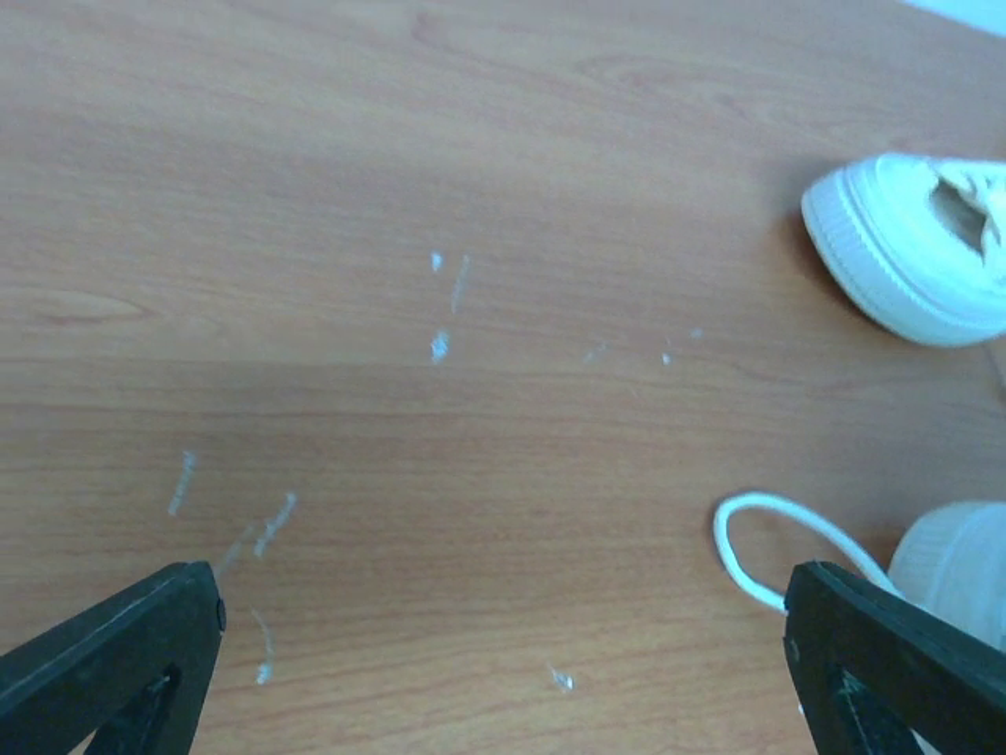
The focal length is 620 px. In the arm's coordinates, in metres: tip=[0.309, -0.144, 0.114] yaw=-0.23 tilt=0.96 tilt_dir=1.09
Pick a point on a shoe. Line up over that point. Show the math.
Shoe: pixel (906, 228)
Spot straight below the gripper: (381, 648)
Error right in the image: about 0.220 m
Error up in the image: about 0.184 m
Image right, in the arm's axes = (cos(yaw), sin(yaw)) = (cos(-0.23), sin(-0.23)) = (0.974, -0.228)
Image up, in the arm's axes = (-sin(yaw), cos(yaw)) = (0.228, 0.974)
Move = error right * image right + error up * image up = 0.220 * (0.974, -0.228) + 0.184 * (0.228, 0.974) = (0.256, 0.129) m
Target = tip + move = (0.309, -0.144) + (0.256, 0.129) = (0.565, -0.015) m
Length of the move = sqrt(0.256^2 + 0.129^2) = 0.287 m
Lined up before the move (within 0.02 m)? 0.287 >= 0.02, so no
